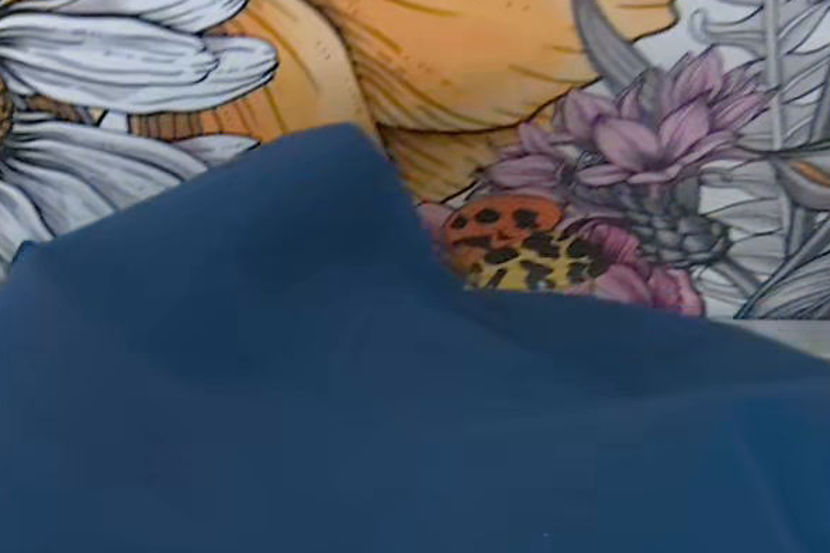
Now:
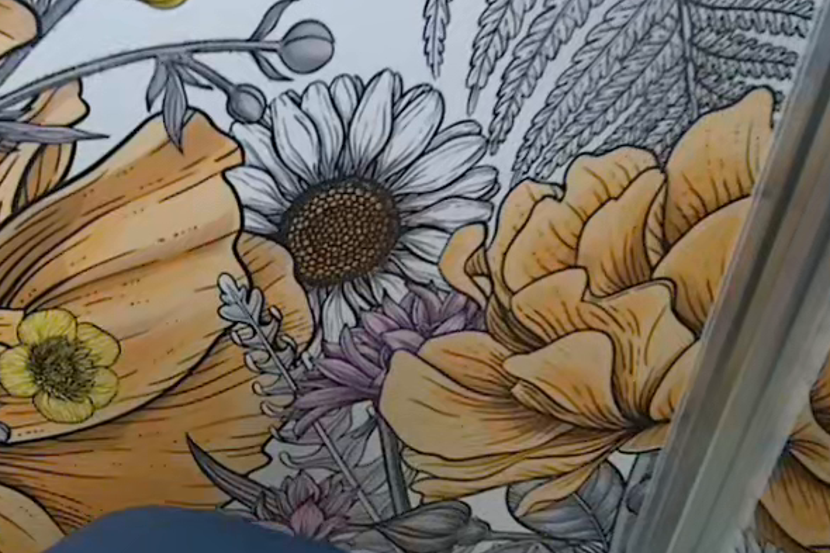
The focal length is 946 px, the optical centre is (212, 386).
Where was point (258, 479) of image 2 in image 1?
[646, 50]
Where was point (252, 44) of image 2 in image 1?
out of view
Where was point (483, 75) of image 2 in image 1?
out of view
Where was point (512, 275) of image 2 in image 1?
out of view
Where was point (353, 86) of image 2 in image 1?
out of view
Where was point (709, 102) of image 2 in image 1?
out of view
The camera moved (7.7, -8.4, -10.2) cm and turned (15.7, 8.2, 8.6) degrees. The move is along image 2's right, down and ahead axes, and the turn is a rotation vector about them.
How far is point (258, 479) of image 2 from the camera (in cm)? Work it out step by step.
Match in image 1: (646, 50)
Lens distortion: small, but non-square pixels can throw off triangulation
Estimated depth ≈ 52.1 cm
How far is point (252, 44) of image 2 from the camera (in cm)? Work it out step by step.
Match in image 1: out of view, so can't triangulate
Estimated depth ≈ 36.3 cm
